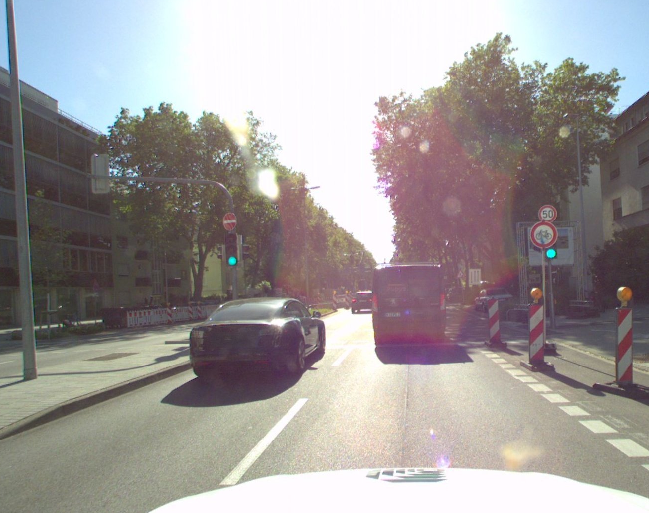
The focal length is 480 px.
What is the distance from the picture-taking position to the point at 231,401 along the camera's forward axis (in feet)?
23.0

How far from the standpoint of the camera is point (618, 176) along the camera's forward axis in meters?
33.3

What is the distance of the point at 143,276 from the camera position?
5781cm

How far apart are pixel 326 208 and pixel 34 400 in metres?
68.6

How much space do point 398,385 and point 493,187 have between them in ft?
83.7

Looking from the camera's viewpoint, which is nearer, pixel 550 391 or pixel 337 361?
pixel 550 391

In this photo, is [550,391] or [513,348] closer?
[550,391]

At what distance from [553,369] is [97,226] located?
46824 mm

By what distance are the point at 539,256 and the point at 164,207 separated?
3490cm

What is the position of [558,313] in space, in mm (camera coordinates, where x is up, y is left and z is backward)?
(-2460, -10498, -19879)

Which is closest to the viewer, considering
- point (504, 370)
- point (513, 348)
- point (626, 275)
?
point (504, 370)

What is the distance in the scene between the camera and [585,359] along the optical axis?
346 inches

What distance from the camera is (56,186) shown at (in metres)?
42.9

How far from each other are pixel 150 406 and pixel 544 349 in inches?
261

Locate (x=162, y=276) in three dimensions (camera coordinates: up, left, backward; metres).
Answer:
(-2.57, 18.26, -60.48)

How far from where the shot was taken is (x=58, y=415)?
6.71 m

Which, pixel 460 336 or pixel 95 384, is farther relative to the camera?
pixel 460 336

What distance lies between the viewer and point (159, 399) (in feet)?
24.5

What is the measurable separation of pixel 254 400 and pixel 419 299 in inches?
254

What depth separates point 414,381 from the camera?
7537 mm

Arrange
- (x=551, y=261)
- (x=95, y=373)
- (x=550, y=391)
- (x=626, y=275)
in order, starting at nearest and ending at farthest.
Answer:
(x=550, y=391) < (x=95, y=373) < (x=551, y=261) < (x=626, y=275)

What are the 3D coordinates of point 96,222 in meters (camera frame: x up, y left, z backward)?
(2.87, 19.98, -47.93)

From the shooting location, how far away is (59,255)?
88.3ft
